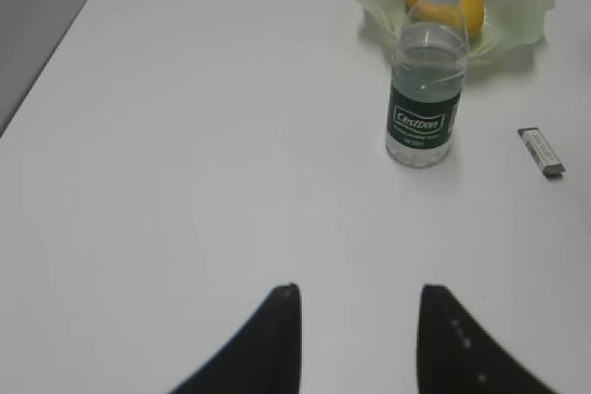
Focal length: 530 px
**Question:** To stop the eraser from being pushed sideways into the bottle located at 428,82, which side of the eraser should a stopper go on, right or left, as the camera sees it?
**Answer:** left

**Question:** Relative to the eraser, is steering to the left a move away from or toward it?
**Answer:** away from

